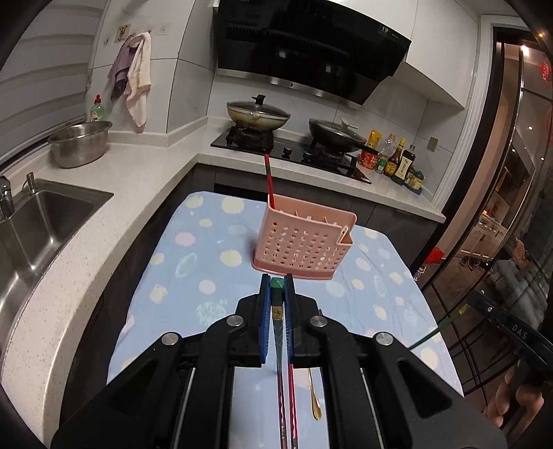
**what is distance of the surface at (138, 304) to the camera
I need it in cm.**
Around 28.0 cm.

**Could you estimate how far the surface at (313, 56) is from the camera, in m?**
Maybe 0.840 m.

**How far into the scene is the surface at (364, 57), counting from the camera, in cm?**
Roughly 71.1 cm.

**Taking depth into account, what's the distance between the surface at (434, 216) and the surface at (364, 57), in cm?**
Just about 90.0 cm.

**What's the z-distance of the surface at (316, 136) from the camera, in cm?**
Maybe 100.8 cm.

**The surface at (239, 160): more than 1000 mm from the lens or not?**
no

